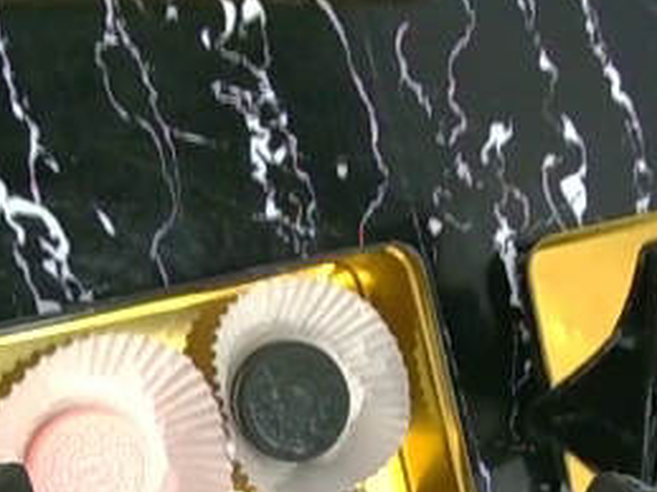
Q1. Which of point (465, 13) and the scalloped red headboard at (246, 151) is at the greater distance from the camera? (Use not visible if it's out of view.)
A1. not visible

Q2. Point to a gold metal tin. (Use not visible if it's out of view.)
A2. (432, 470)

